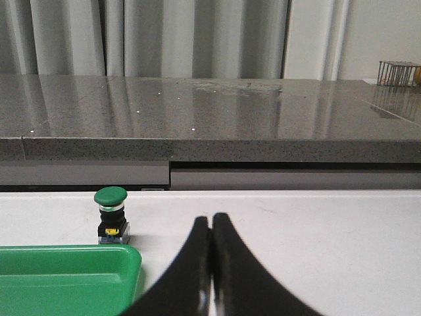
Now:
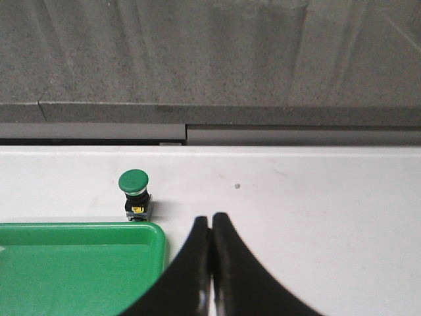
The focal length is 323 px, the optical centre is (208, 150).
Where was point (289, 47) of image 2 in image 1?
[267, 108]
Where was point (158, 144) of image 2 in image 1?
[140, 190]
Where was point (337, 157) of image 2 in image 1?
[325, 197]
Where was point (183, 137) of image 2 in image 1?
[167, 182]
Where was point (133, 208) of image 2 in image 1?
[107, 230]
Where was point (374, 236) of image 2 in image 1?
[377, 262]
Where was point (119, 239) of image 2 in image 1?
[87, 266]
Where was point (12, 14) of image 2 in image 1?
[10, 90]
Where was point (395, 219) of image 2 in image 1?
[396, 246]
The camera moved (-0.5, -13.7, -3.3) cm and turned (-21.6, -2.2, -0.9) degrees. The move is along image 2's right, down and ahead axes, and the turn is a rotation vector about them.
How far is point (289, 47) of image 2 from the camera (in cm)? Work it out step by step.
Match in image 1: (267, 108)
Lens distortion: small
With the camera's turn undone = (267, 108) rotated by (21.6, 2.2, 0.9) degrees = (291, -29)
Shift in y = -29 - 47 = -76 px
Pixels from centre = -29 - 150 = -179 px
Depth = (focal length · move down - pixels from centre · move ahead) / shift = (323 · (-13.7) - (-179) · (-3.3)) / (-76) = (-4425.1 - 590.7) / (-76) = -5015.8 / (-76) = 66.0 cm
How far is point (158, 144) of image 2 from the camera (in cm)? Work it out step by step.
Match in image 1: (140, 190)
Lens distortion: small
With the camera's turn undone = (140, 190) rotated by (21.6, 2.2, 0.9) degrees = (152, 65)
Shift in y = 65 - 144 = -79 px
Pixels from centre = 65 - 150 = -85 px
Depth = (focal length · move down - pixels from centre · move ahead) / shift = (323 · (-13.7) - (-85) · (-3.3)) / (-79) = (-4425.1 - 280.5) / (-79) = -4705.6 / (-79) = 59.6 cm
